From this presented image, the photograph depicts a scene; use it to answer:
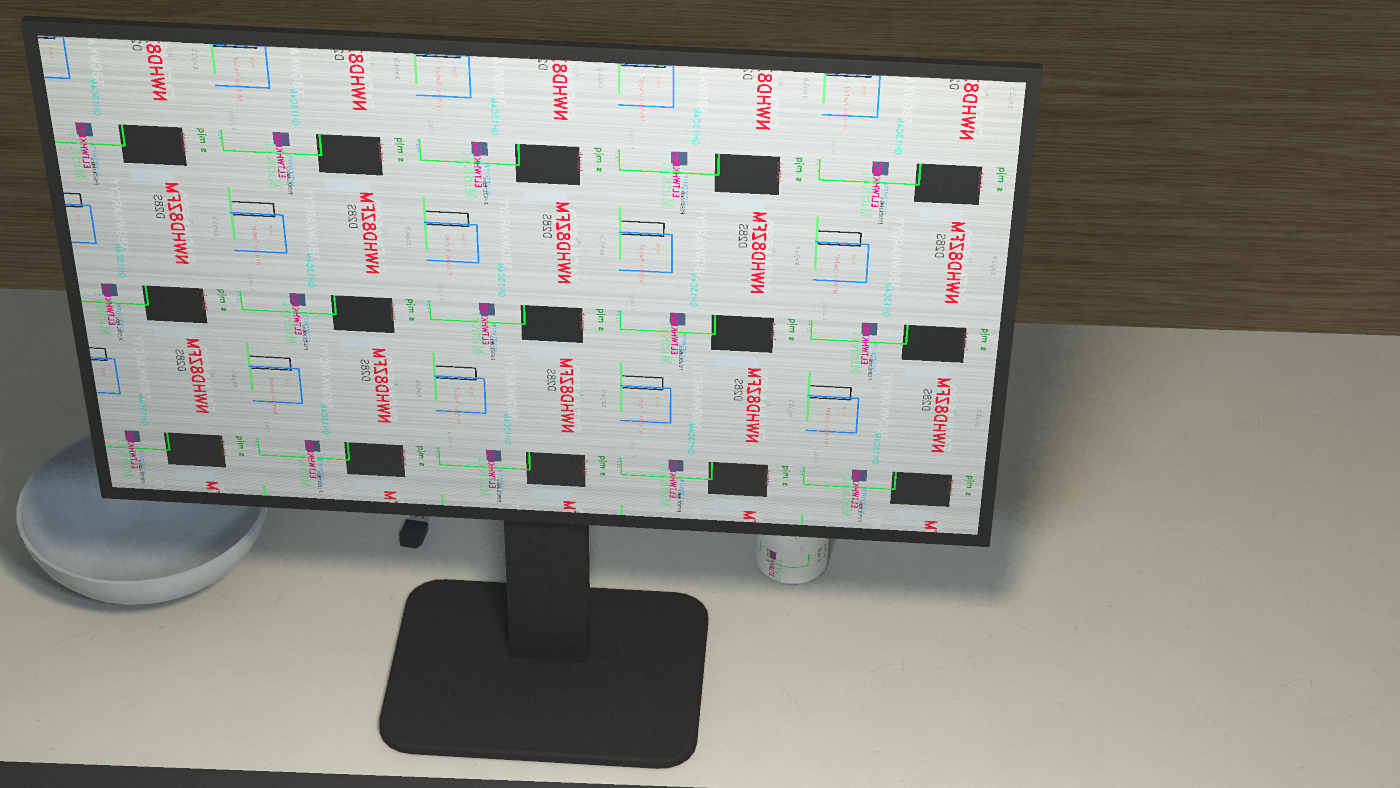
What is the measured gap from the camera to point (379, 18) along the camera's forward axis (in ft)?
13.35

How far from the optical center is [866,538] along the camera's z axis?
1742 millimetres

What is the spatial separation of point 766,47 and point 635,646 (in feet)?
7.48

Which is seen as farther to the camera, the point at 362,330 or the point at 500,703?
the point at 500,703

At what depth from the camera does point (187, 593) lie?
1.87 m

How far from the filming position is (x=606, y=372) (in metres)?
1.67

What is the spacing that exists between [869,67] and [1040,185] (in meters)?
2.25

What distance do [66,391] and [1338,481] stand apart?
1.01 m

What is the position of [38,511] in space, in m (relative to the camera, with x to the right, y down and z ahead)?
(-0.487, 0.087, 1.923)

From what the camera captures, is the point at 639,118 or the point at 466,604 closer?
the point at 639,118

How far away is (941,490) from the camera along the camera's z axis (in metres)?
1.71

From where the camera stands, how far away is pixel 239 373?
168.9 cm

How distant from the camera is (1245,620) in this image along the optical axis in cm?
190.3

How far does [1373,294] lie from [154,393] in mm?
2233

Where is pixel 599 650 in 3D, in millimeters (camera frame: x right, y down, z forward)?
(-71, 182, 1855)

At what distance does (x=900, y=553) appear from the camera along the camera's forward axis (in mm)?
1954

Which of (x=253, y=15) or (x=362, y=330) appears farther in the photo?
(x=253, y=15)
